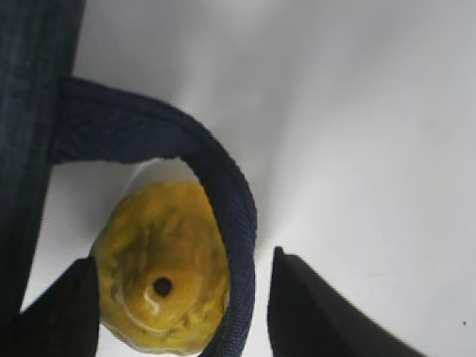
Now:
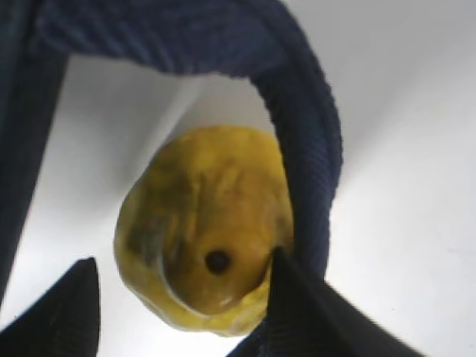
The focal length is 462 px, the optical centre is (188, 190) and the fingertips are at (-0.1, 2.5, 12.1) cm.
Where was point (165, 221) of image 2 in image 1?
[124, 260]
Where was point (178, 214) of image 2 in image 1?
[133, 254]
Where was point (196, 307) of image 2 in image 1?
[151, 324]
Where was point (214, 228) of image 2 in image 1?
[160, 261]
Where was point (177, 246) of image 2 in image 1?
[132, 277]
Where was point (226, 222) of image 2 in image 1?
[169, 256]
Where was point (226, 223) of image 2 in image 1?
[169, 257]
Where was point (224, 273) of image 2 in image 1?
[169, 295]
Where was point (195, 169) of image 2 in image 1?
[146, 218]
